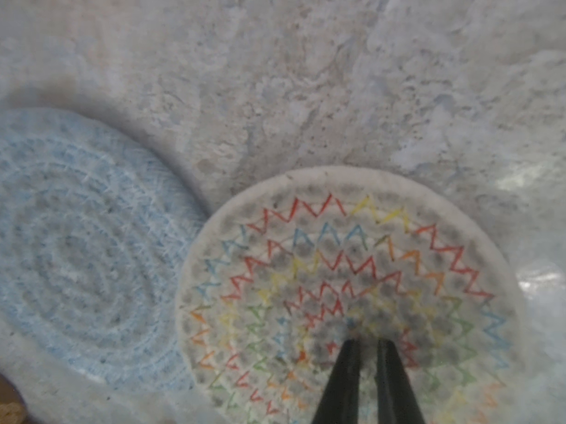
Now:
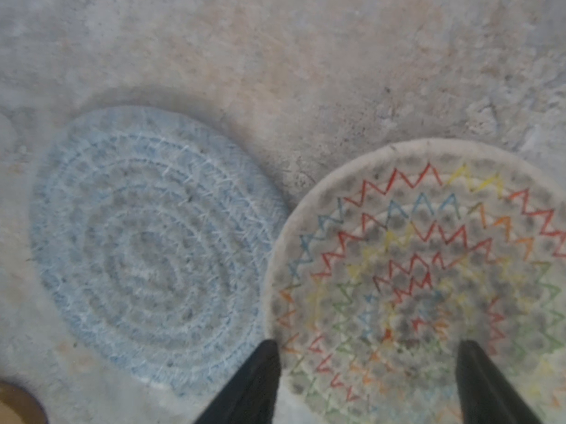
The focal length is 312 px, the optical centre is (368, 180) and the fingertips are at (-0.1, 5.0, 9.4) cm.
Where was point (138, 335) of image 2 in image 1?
[71, 331]
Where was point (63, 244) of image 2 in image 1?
out of view
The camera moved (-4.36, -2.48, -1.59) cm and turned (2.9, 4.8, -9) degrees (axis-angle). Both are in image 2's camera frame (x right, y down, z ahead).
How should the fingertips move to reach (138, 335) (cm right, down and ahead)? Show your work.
Same point in image 1: (71, 331)
Lens distortion: small
With the camera's turn undone = (71, 331) rotated by (-2.9, -4.8, 9) degrees = (-16, 310)
Shift in x = -16 - 138 = -154 px
Pixels from centre = -16 - 368 = -384 px
Depth = (focal length × move right - pixels from centre × move ahead) / shift = (312 × (-4.36) - (-384) × (-1.59)) / (-154) = (-1360.32 - 610.56) / (-154) = -1970.88 / (-154) = 12.8 cm
Right of the camera ≈ -9.4 cm
Down from the camera ≈ 6.0 cm
Offset = (right, down, depth) - fingertips = (-9.4, 6.0, 12.8) - (-0.1, 5.0, 9.4) = (-9.3, 1.0, 3.4) cm
Between the fingers? no
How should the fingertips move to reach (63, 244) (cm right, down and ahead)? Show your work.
Same point in image 1: out of view, so can't triangulate
Depth by eye ≈ 11.4 cm
Right of the camera = (x - centre x) × depth / focal length = (63 - 368) × 11.4 / 312 = -11.1 cm
Down from the camera = (y - centre y) × depth / focal length = (244 - 180) × 11.4 / 312 = 2.3 cm
Offset = (right, down, depth) - fingertips = (-11.1, 2.3, 11.4) - (-0.1, 5.0, 9.4) = (-11.0, -2.7, 2.0) cm
Between the fingers? no
